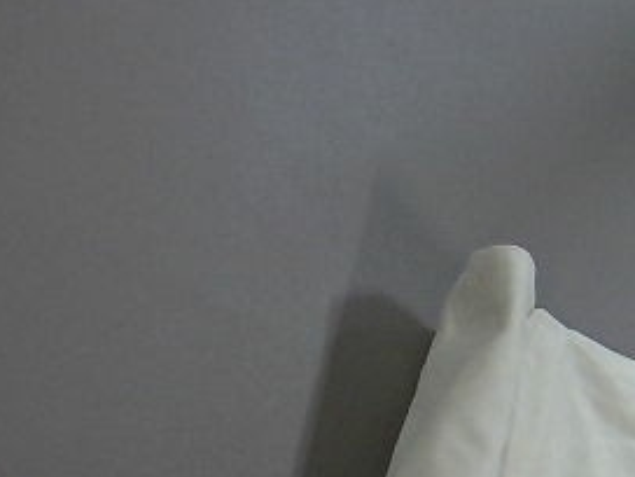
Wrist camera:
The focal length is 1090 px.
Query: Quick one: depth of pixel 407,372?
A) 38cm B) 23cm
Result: A
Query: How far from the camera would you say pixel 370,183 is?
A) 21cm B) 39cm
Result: B
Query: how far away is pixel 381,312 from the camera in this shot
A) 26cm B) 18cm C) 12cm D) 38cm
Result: D
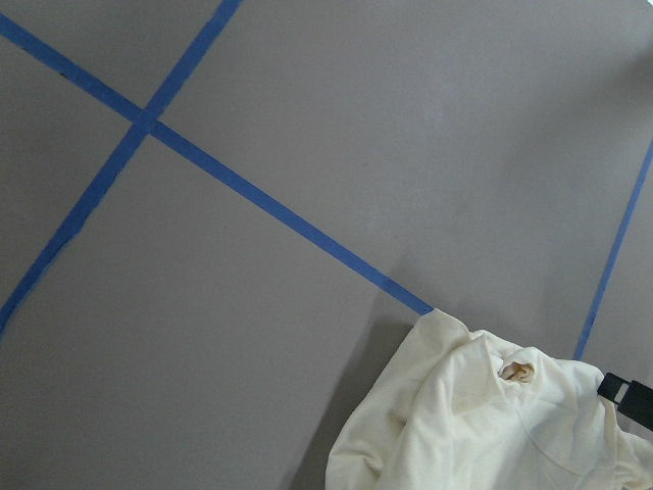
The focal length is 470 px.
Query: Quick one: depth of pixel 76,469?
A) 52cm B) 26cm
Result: B
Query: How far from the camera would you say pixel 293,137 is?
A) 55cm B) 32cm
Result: B
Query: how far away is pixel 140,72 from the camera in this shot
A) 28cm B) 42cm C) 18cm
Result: A
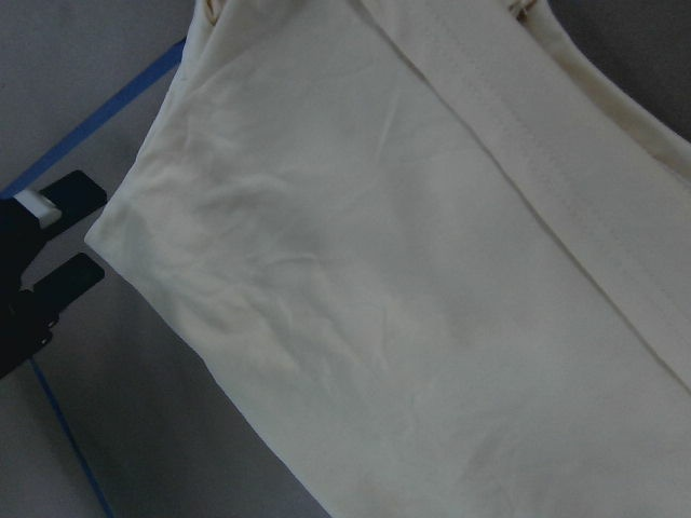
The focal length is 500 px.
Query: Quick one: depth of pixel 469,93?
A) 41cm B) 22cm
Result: B
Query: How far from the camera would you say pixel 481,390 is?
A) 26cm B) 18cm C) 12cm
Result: A
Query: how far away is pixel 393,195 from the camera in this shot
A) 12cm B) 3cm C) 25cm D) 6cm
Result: C
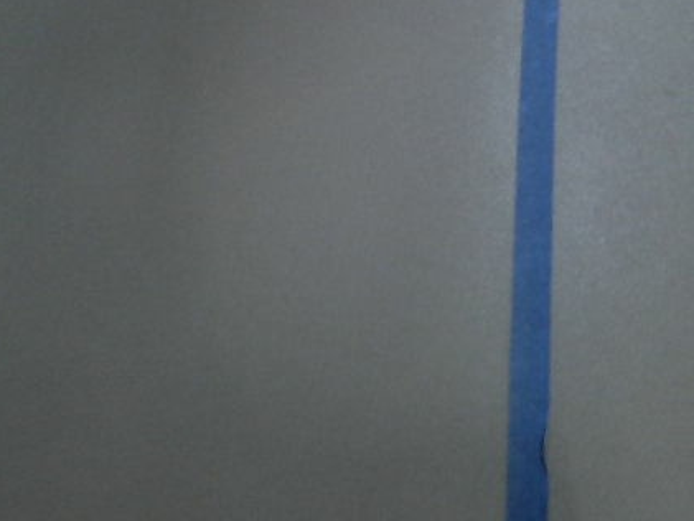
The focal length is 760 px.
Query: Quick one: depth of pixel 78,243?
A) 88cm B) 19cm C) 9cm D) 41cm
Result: B
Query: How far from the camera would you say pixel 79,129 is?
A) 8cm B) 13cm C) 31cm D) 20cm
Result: D
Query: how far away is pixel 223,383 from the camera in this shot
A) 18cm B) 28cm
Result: A
